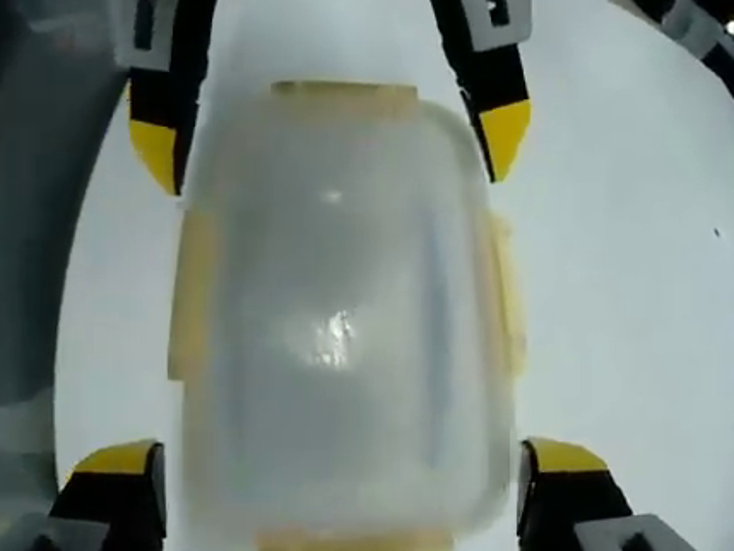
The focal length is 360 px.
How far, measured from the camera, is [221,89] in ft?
0.73

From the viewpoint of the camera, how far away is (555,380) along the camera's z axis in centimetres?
19.2

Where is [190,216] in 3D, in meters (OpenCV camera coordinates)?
(-0.102, -0.035, 0.191)

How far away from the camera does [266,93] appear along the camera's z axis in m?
0.22

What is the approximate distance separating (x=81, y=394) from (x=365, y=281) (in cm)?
18.0

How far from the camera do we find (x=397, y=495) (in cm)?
16.2

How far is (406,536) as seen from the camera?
0.16 meters

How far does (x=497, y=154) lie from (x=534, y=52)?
27.7 centimetres

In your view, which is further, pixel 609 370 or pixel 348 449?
pixel 609 370

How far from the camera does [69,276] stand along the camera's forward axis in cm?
16.9

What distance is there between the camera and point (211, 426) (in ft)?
0.53

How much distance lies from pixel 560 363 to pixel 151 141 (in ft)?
0.79

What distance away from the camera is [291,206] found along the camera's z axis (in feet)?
0.66

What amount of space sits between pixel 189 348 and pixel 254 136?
0.14 meters

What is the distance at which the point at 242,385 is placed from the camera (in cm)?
16.9

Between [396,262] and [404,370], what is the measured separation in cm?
5.8

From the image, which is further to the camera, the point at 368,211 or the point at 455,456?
the point at 368,211

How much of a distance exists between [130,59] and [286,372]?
155mm

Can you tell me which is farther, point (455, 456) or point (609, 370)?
point (609, 370)

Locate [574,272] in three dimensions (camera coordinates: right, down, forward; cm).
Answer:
(13.9, -0.1, 21.5)

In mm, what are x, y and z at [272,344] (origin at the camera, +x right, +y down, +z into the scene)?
(-48, 36, 178)
